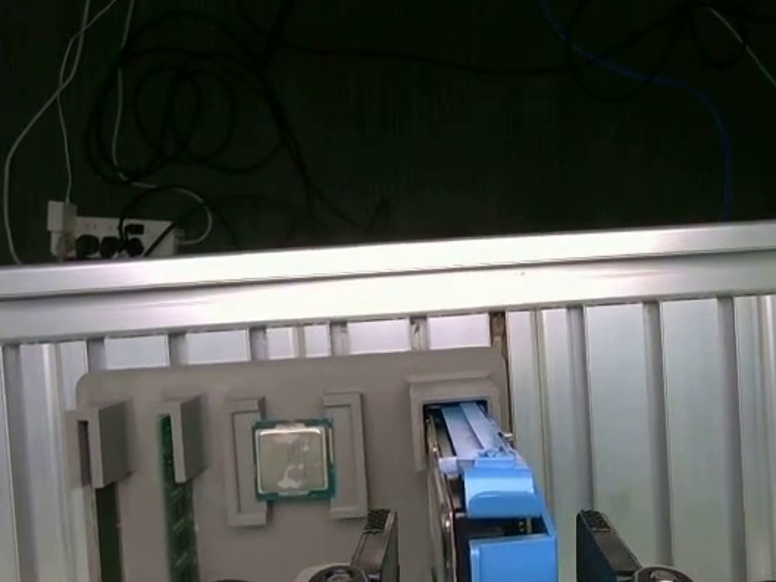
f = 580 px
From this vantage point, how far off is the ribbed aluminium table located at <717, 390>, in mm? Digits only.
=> 300
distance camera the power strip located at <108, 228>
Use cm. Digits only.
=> 108.6
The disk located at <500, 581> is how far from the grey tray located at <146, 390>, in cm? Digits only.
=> 21.3
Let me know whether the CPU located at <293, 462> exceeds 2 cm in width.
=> Yes.
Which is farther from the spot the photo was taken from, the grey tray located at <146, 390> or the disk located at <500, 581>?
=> grey tray
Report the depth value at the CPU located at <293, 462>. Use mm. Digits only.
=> 268
